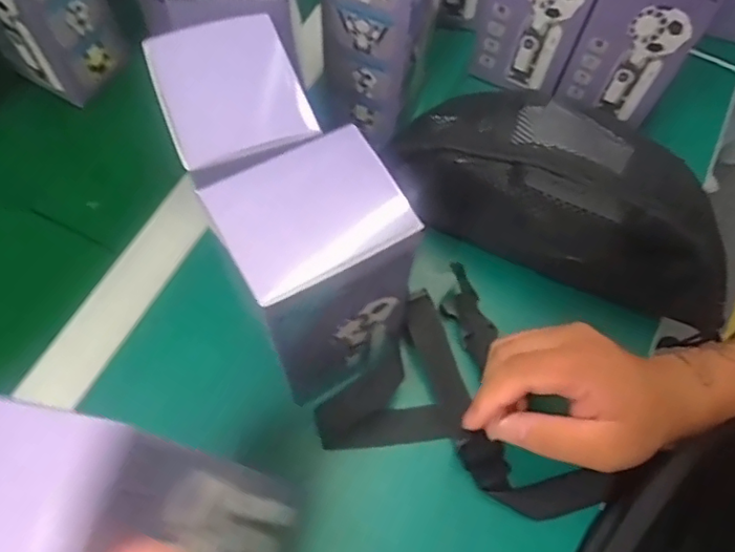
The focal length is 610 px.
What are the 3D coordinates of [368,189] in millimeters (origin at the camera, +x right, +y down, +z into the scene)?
(1, -39, 273)

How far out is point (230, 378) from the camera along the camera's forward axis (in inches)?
15.66

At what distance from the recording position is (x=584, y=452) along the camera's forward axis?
1.165ft

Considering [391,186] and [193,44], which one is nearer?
[391,186]

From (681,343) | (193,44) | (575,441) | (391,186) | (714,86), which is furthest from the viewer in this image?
(714,86)

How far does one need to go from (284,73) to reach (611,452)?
0.28 metres

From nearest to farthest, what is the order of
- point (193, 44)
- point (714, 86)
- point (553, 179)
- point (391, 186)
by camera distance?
1. point (391, 186)
2. point (193, 44)
3. point (553, 179)
4. point (714, 86)

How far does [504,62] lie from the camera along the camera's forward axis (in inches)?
20.41

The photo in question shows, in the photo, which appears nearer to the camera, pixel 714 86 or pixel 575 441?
pixel 575 441

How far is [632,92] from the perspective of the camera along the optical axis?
0.49 meters

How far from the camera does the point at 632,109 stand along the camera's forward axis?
50.2 cm

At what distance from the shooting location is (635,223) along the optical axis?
0.39m

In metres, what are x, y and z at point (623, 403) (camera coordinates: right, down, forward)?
(0.153, 0.076, 0.354)

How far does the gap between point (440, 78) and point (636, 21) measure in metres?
0.22

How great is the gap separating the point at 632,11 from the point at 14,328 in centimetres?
78.5

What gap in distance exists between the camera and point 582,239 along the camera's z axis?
40.7 centimetres

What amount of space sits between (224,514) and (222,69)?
0.21 meters

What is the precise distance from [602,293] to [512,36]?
222 millimetres

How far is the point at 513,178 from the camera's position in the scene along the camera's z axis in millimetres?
412

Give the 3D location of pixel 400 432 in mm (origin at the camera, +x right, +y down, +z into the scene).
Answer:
(23, 109, 421)

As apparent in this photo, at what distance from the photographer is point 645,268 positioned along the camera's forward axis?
411 mm

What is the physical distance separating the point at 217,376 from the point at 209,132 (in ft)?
0.56
